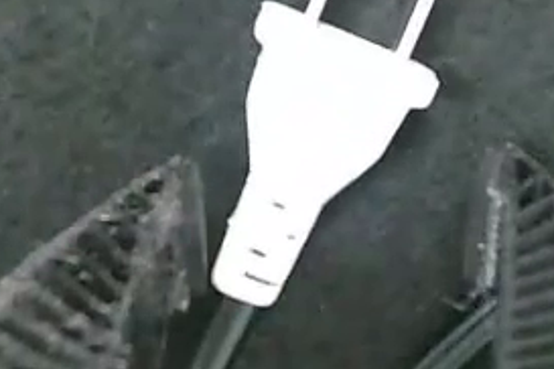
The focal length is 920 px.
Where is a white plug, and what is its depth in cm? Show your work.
Pixel: (331, 96)
Edge pixels: (246, 100), (398, 127)
Size in the image = √((398 − 246)² + (127 − 100)²) = 154 px
Real size ≈ 2.0 cm
Distance = focal length × real size ÷ size in the image = 920 × 2.0 ÷ 154 = 11.9 cm
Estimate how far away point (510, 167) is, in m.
0.12
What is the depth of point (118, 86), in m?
0.12
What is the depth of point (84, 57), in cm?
12.3
